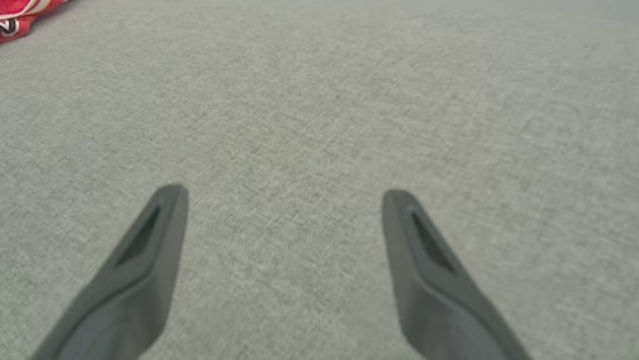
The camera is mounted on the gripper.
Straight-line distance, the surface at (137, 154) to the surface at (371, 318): 122 mm.
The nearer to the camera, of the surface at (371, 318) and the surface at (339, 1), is the surface at (371, 318).
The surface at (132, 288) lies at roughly 78 mm from the camera.
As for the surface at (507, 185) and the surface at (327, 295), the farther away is the surface at (507, 185).
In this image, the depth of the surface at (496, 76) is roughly 230 mm.
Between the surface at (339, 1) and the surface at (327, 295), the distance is 253 mm.
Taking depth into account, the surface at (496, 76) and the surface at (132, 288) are 198 mm apart.
